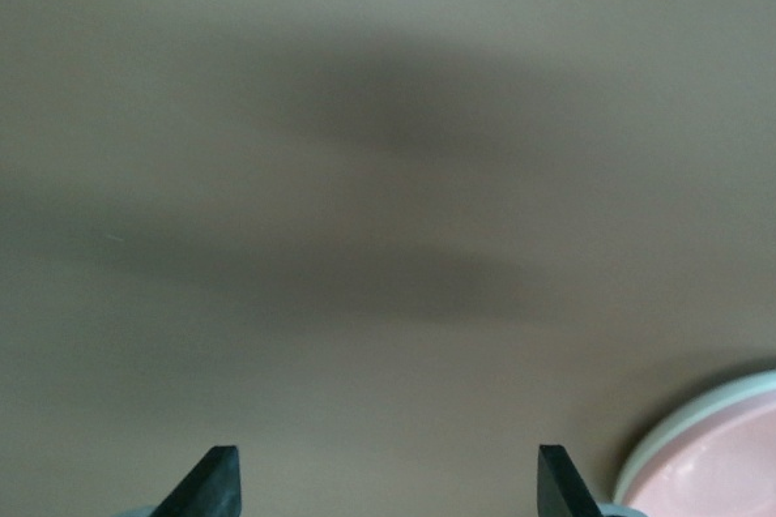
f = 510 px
jaw tip to the pink plate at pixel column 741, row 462 distance - 25.1 cm
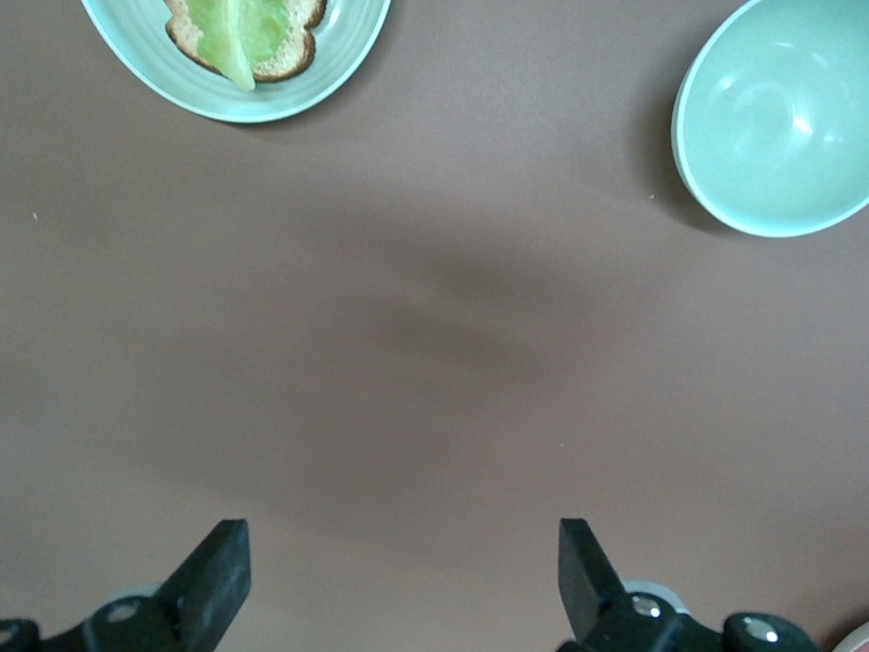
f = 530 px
jaw tip to the plate at pixel column 131, row 26 distance - 35.9 cm
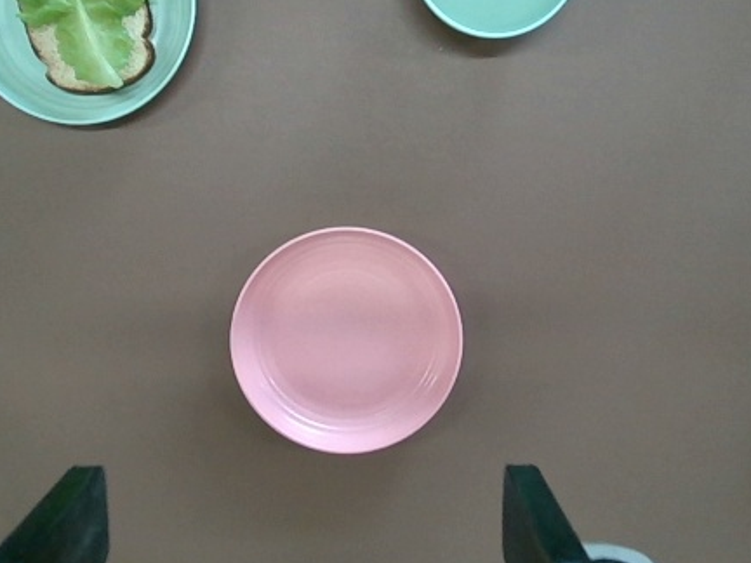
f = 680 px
jaw tip to the pink plate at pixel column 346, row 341 distance - 43.5 cm
